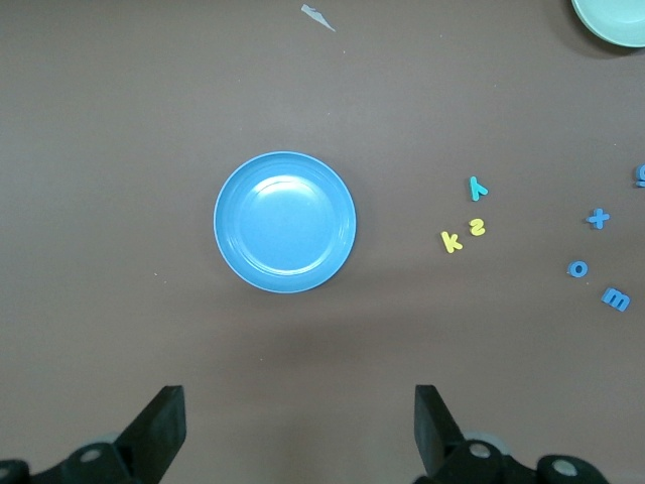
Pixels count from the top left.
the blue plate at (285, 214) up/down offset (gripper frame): up by 7.3 centimeters
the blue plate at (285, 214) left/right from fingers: left by 4.7 centimeters
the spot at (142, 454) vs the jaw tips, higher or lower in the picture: lower
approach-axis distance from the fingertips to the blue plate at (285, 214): 40.3 centimeters
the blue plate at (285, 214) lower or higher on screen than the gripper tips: higher
